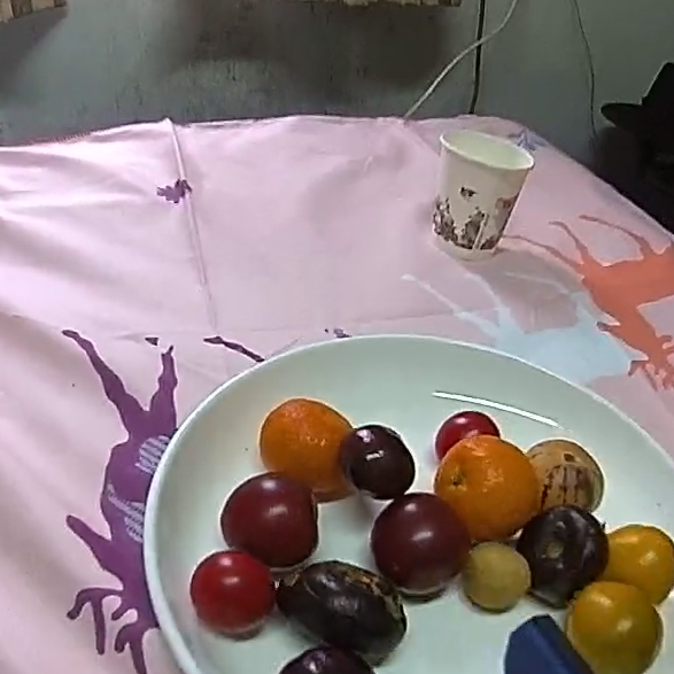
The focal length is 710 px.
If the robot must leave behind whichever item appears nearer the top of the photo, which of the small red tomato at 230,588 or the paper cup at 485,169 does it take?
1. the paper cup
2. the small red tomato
2
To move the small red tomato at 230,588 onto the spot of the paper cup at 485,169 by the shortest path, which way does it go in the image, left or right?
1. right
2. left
1
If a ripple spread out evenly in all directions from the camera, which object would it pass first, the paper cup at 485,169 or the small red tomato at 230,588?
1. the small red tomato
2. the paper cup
1
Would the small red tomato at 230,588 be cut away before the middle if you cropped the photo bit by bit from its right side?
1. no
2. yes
1
